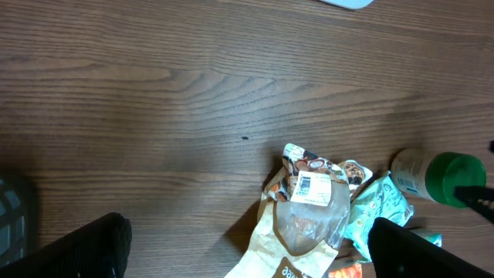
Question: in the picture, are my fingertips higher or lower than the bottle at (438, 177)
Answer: The fingertips are lower in the picture.

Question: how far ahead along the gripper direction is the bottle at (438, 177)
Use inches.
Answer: Estimated 7.2 in.

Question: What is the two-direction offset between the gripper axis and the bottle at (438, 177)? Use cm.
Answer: You'd move 23.5 cm right and 10.4 cm down.

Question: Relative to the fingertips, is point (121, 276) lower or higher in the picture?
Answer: Point (121, 276) is lower in the picture.

